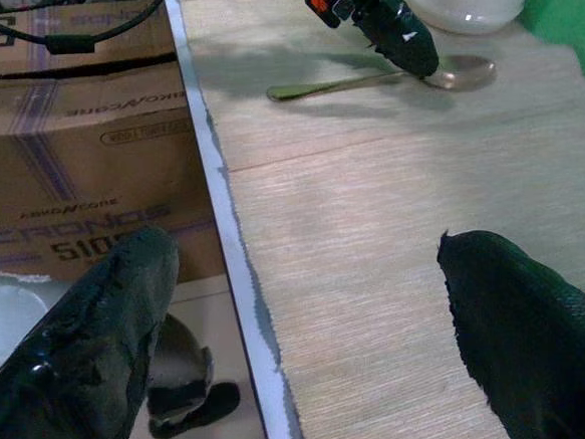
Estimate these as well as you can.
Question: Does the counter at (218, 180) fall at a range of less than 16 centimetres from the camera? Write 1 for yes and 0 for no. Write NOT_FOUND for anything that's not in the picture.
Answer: 0

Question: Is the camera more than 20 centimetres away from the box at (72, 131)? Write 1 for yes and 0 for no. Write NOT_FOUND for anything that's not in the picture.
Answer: 1

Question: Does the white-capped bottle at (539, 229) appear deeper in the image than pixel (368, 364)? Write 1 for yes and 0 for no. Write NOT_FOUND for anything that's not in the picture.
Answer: NOT_FOUND

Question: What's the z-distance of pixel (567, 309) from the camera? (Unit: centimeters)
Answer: 6.5

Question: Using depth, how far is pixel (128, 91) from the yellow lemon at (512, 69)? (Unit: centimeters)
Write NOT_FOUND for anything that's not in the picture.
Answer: NOT_FOUND

